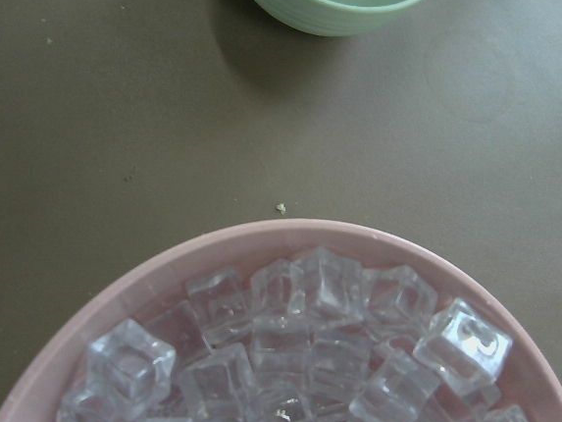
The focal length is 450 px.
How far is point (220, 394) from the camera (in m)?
0.17
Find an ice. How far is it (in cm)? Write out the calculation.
Location: (462, 346)
Endpoints: (431, 325), (497, 376)
Size in the image = √((497 - 431)² + (376 - 325)²) = 83 px
True size ≈ 2.8 cm
Depth = focal length · true size / size in the image = 450 · 2.8 / 83 = 15.2 cm
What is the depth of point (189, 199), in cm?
24.6
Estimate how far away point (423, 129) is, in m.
0.29
